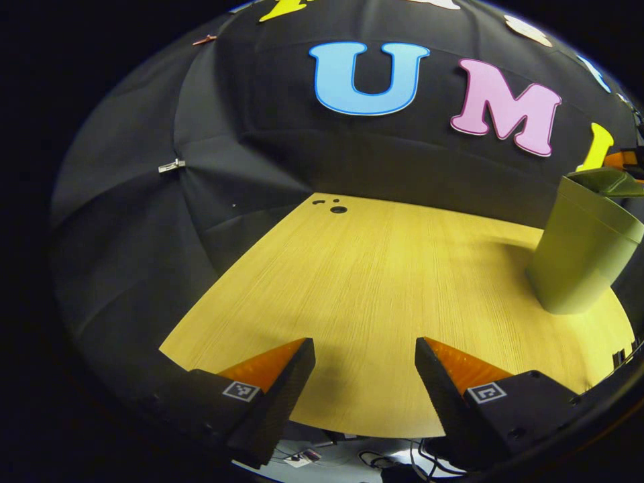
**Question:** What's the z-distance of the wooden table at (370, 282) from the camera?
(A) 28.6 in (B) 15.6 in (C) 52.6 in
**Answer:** B

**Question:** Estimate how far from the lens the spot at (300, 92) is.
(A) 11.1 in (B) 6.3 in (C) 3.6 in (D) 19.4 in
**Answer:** D

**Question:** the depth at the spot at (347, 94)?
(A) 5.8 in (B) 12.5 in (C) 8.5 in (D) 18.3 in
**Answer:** D

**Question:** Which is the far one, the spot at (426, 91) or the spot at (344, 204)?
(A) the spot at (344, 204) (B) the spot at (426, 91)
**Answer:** A

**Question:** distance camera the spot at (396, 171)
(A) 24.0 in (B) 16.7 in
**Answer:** A

